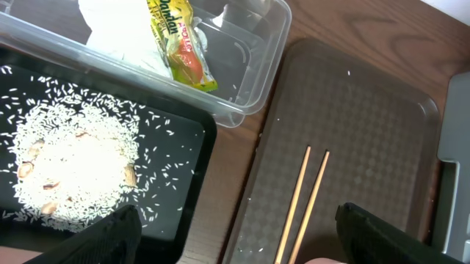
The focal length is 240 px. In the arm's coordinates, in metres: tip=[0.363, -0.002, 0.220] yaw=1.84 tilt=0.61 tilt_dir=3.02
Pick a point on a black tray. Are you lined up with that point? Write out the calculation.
Black tray: at (198, 176)
Where the gripper would land, going straight down: (191, 174)
Error right in the picture ≈ 0.010 m
Error up in the picture ≈ -0.003 m
Picture right, in the arm's axes = (cos(yaw), sin(yaw)) = (cos(1.84), sin(1.84)) = (-0.266, 0.964)
Picture up, in the arm's axes = (-sin(yaw), cos(yaw)) = (-0.964, -0.266)
Move = error right × picture right + error up × picture up = 0.010 × (-0.266, 0.964) + (-0.003) × (-0.964, -0.266) = (0.000, 0.010) m
New position = tip + move = (0.363, -0.002) + (0.000, 0.010) = (0.363, 0.008) m
Distance to move = √(0.000² + 0.010²) = 0.010 m
Lined up (within 0.02 m)? 0.010 < 0.02, so yes
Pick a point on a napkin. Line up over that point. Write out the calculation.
Napkin: at (117, 29)
Where the gripper would land, going straight down: (191, 174)
Error right in the picture ≈ -0.092 m
Error up in the picture ≈ 0.166 m
Picture right, in the arm's axes = (cos(yaw), sin(yaw)) = (cos(1.84), sin(1.84)) = (-0.266, 0.964)
Picture up, in the arm's axes = (-sin(yaw), cos(yaw)) = (-0.964, -0.266)
Move = error right × picture right + error up × picture up = -0.092 × (-0.266, 0.964) + 0.166 × (-0.964, -0.266) = (-0.136, -0.133) m
New position = tip + move = (0.363, -0.002) + (-0.136, -0.133) = (0.227, -0.135) m
Distance to move = √((-0.136)² + (-0.133)²) = 0.190 m
Lined up before the move (within 0.02 m)? 0.190 ≥ 0.02, so no
